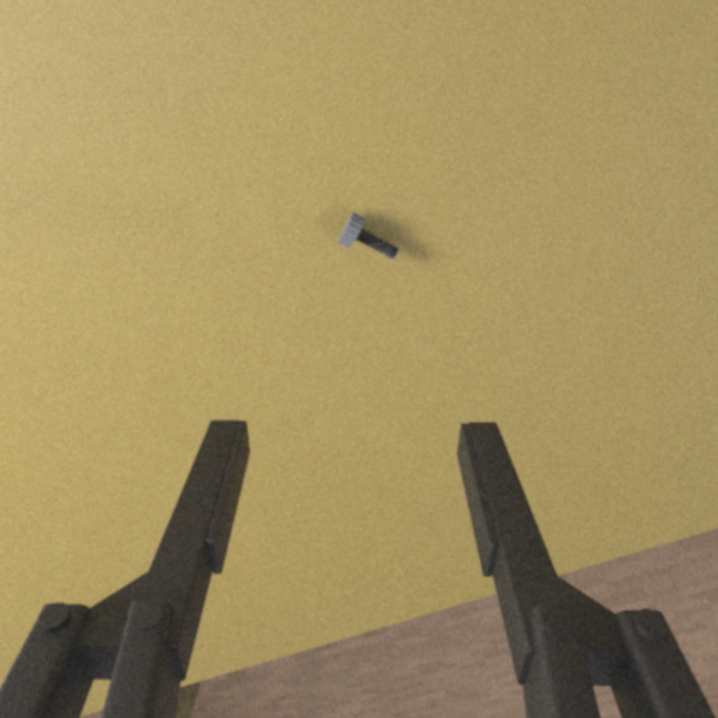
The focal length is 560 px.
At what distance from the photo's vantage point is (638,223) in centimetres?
23.4

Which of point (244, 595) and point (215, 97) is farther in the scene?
point (244, 595)

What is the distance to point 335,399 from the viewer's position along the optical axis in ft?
0.971

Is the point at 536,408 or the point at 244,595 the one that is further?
the point at 244,595

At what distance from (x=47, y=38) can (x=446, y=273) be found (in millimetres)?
184

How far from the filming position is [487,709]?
1621mm

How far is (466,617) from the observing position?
139.7cm

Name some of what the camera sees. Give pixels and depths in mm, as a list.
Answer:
- bolt (364,237): 237 mm

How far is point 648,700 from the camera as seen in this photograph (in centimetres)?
8.4

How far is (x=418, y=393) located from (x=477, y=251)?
8.1 centimetres

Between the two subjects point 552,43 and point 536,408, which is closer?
point 552,43

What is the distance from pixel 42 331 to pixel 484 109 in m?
0.238

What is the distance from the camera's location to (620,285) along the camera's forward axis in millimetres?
249

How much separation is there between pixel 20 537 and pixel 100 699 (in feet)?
0.701

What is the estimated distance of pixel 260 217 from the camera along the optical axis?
0.245 metres

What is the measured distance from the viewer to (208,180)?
9.37 inches

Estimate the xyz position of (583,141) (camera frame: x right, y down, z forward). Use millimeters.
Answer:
(87, -84, 218)

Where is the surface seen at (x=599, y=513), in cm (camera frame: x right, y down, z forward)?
(13.8, 8.9, 32.5)
